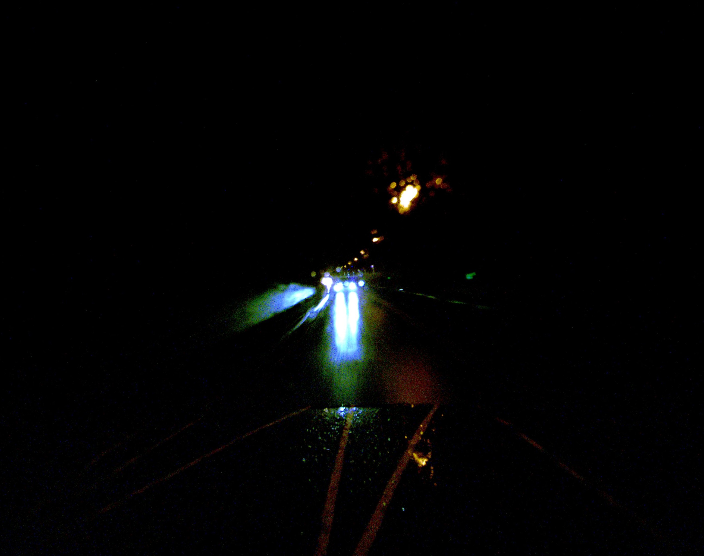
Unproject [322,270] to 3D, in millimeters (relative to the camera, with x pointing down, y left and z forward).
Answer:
(-1544, 4482, 36055)

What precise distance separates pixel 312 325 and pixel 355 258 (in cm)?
3408

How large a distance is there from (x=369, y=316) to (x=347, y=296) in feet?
60.3

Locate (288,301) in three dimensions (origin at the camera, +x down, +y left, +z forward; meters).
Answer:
(1.03, 3.22, 12.27)

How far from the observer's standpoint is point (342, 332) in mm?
7800

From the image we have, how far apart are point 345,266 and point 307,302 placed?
176ft

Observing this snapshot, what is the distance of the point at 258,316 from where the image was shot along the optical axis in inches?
318

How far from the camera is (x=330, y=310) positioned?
43.1 feet

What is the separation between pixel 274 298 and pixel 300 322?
6.37 ft

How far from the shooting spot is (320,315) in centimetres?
1136

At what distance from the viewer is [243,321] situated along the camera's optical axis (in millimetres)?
7010

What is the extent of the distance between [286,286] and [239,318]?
18.8 ft

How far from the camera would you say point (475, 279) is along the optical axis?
568 inches

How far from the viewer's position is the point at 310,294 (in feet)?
63.4

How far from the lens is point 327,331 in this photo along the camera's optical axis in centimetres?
791

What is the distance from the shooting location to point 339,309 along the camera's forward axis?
1346cm

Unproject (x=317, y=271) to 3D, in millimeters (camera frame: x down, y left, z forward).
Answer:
(-1044, 3986, 27404)
